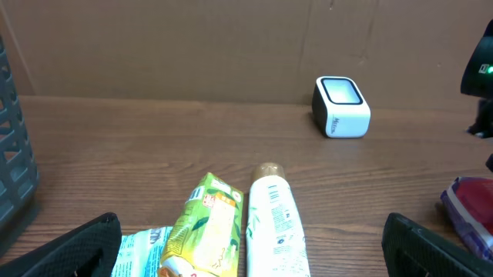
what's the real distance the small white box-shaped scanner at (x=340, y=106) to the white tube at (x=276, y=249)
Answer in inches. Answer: About 13 in
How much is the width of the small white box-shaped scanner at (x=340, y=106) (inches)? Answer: About 4 in
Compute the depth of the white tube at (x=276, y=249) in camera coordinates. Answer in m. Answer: About 0.23 m
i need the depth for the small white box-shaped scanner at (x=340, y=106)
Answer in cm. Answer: About 48 cm
